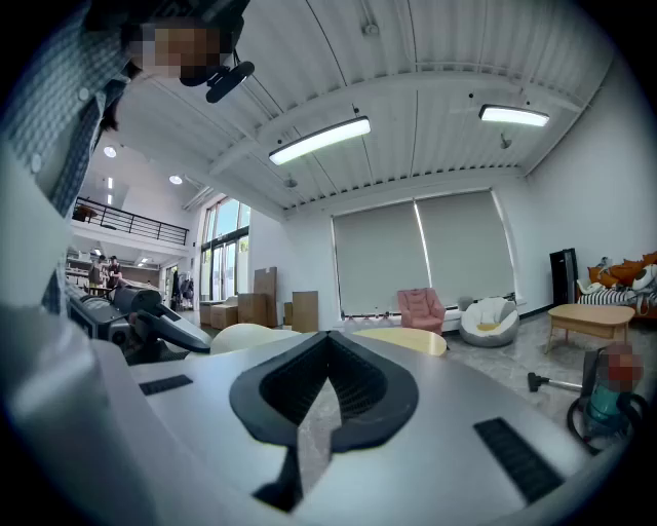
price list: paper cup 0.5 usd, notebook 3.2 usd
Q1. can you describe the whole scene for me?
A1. it's a wide fisheye view of a bright, high-ceilinged room with white walls and a grey floor. a pale gripper with black parts fills the bottom, and behind it there are cardboard boxes, some soft seats, a low wooden table and what looks like a vacuum cleaner. someone in a checked shirt is partly visible at the upper left, and there's a railed upper level further back.

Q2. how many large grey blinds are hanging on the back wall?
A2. there are two large grey blinds.

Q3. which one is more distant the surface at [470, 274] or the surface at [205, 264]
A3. The surface at [205, 264]

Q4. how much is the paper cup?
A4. 0.5 usd

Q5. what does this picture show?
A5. a fisheye view over a gripper into a big white room with seating, boxes and a low wooden table.

